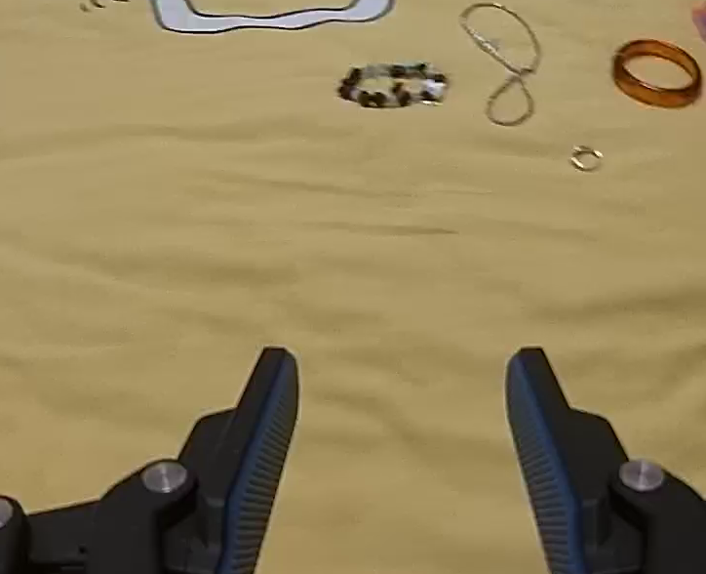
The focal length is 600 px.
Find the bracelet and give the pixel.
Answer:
(393,86)

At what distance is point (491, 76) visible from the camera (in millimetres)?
421

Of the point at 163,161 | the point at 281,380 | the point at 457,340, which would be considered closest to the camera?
the point at 281,380

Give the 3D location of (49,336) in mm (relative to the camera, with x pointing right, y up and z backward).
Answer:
(-184, -34, -330)

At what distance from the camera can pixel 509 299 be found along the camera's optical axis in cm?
31.3

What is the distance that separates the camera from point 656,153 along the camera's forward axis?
1.176 feet

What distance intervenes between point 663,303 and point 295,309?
0.659ft

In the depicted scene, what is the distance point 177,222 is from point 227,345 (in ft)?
0.320

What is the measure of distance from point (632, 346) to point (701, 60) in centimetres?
29.6

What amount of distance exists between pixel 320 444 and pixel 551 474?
0.683 ft

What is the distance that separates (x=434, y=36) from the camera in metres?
0.457

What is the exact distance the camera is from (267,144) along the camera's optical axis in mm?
400

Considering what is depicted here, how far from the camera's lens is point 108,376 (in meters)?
0.312

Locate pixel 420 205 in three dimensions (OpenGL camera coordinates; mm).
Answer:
(41, 49, -357)

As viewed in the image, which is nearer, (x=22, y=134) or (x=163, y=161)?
(x=163, y=161)

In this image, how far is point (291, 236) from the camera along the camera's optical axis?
35.4 cm

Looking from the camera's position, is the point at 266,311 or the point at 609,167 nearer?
the point at 266,311

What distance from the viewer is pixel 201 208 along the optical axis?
1.227 feet
